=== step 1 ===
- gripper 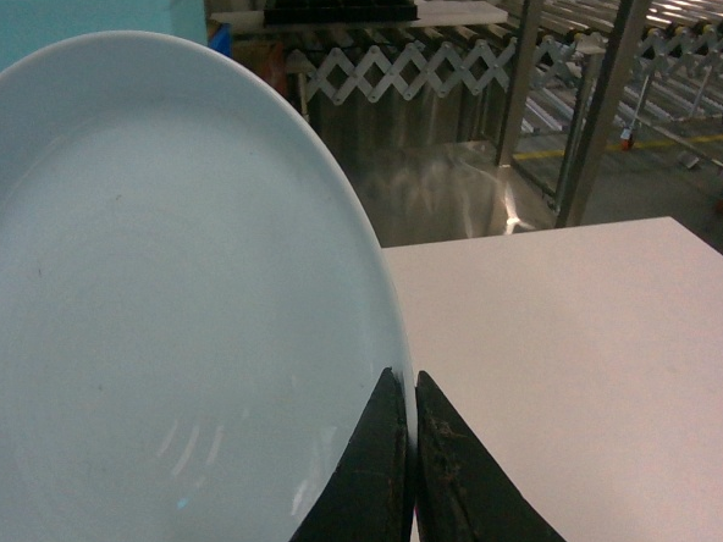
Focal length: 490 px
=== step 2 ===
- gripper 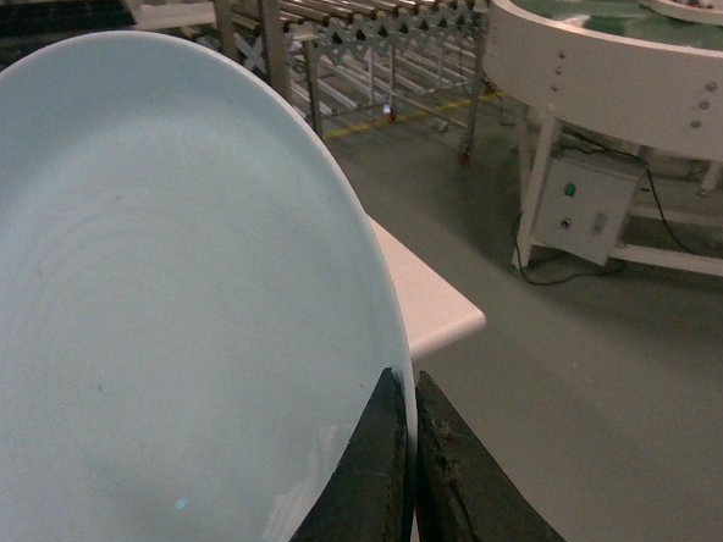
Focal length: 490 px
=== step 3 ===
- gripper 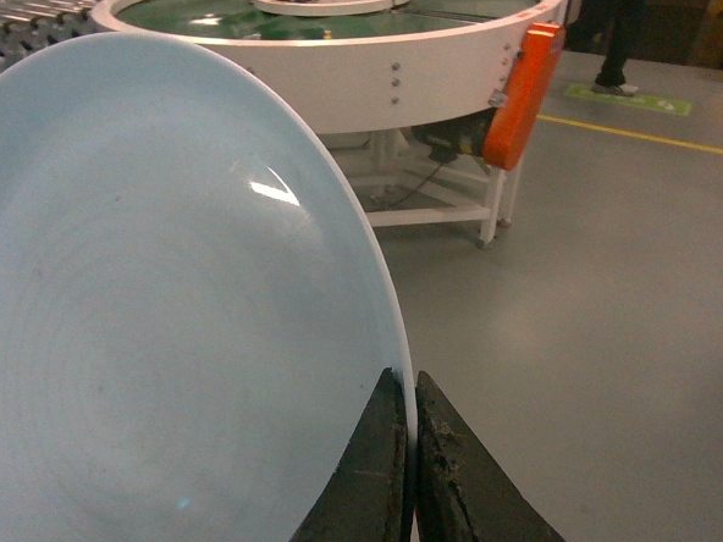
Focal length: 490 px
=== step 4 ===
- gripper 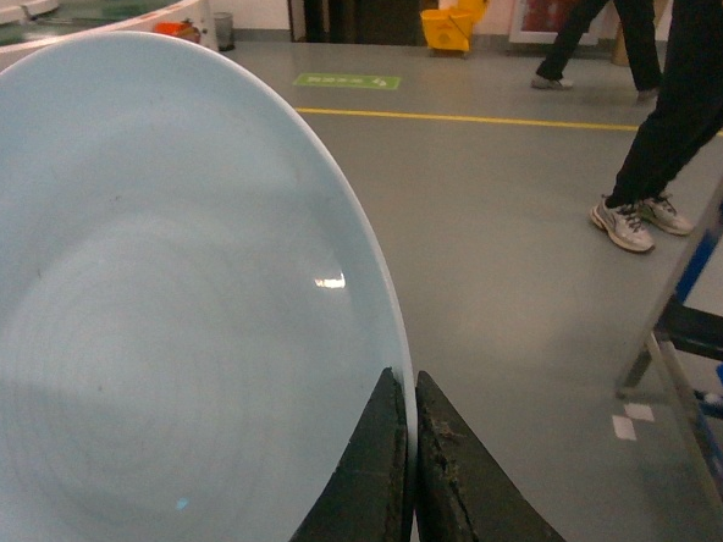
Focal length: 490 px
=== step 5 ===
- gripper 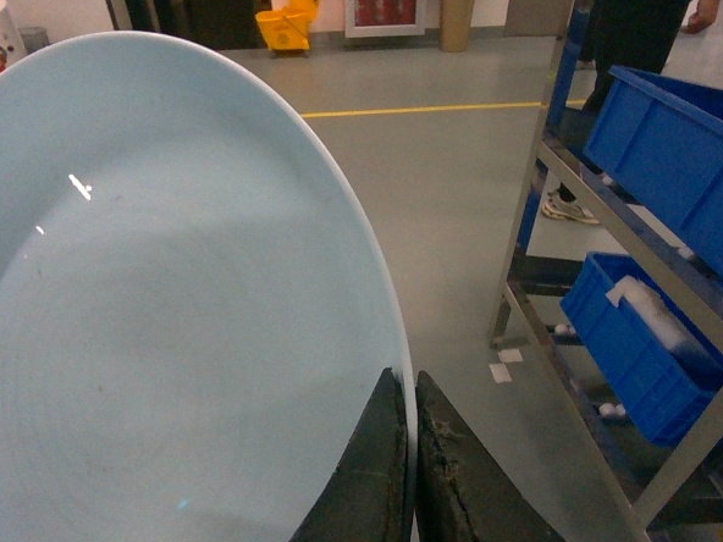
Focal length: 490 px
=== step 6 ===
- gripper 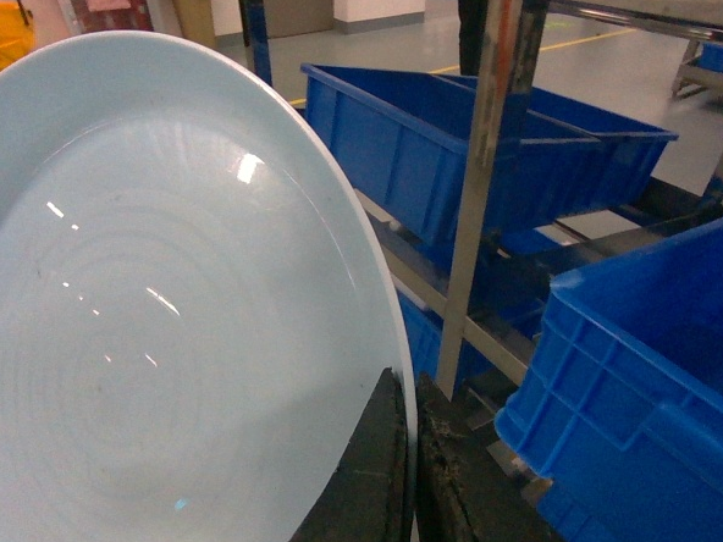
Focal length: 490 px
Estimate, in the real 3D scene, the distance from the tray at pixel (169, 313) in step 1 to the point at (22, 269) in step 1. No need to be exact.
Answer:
Close to 2 inches.
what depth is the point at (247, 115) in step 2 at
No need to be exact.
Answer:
Somewhere near 4 inches.
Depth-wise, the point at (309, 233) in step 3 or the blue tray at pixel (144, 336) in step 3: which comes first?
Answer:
Looks like the point at (309, 233) in step 3.
